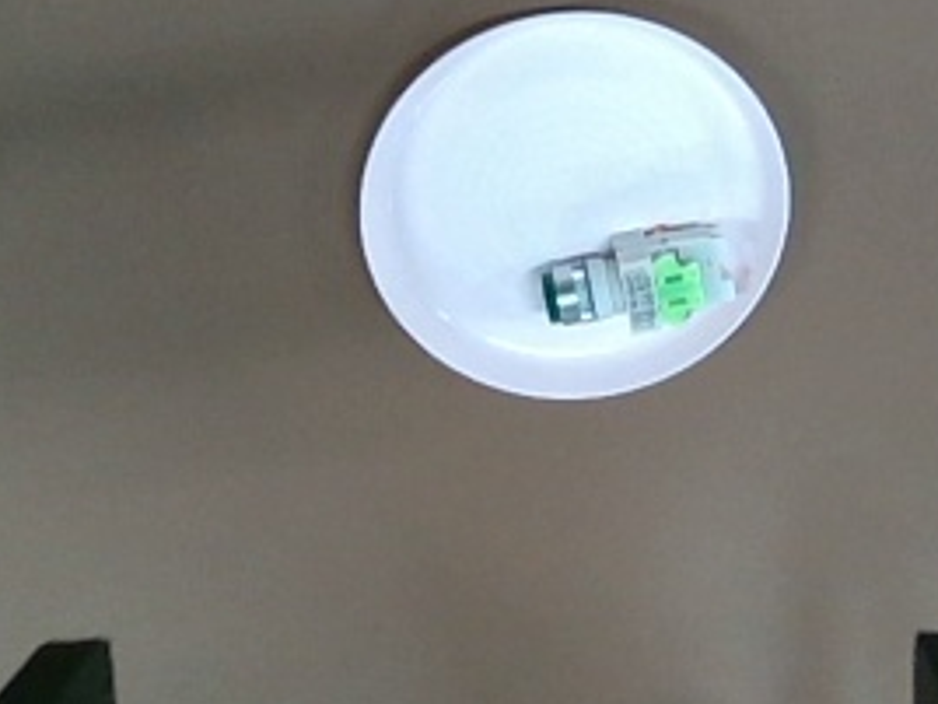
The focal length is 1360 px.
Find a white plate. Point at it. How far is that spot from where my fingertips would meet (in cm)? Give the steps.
Where the fingertips would meet: at (517, 660), depth ≈ 16.4 cm
White plate: at (572, 127), depth ≈ 57.8 cm
Forward = object depth - fingertip depth = 57.8 - 16.4 = 41.4 cm
Right of the fingertips ≈ -0.4 cm
Down from the fingertips ≈ -7.6 cm
Straight-line distance = √(forward² + right² + down²) = √(41.4² + (-0.4)² + (-7.6)²) = 42.1 cm
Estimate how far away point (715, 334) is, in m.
0.615
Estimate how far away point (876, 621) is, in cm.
71.6
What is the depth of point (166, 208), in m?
0.585
